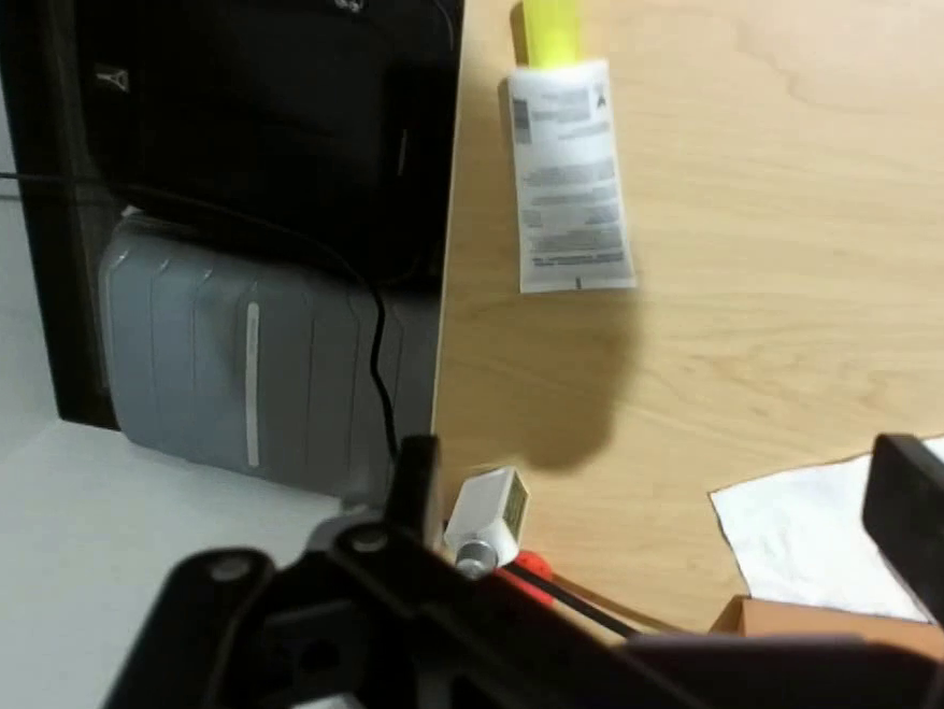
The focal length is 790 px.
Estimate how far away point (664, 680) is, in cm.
8.1
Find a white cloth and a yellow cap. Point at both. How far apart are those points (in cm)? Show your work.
White cloth: pixel (804, 550), depth: about 41.1 cm
Yellow cap: pixel (546, 57), depth: about 30.4 cm
Gap across the image: about 25.4 cm
Depth gap = 41.1 - 30.4 = 10.7 cm
Distance = sqrt(gap across the image^2 + depth gap^2) = sqrt(25.4^2 + 10.7^2) = 27.6 cm
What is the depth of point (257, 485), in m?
1.197
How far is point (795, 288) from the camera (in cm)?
35.4
